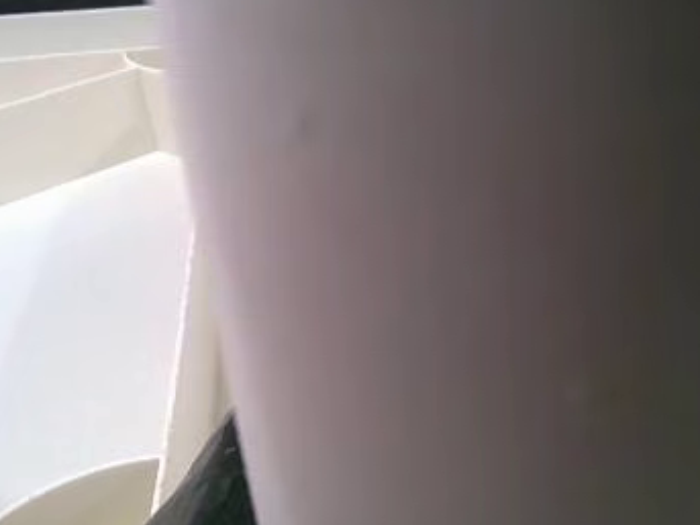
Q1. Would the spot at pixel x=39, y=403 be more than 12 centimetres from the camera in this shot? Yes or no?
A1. Yes

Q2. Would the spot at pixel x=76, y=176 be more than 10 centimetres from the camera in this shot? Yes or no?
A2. Yes

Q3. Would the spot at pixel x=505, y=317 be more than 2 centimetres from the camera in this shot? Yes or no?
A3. Yes

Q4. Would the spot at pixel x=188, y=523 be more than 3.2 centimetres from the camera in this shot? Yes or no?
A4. Yes

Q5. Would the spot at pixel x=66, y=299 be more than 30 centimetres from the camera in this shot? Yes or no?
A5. No

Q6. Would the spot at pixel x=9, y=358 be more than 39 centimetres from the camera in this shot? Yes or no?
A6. No

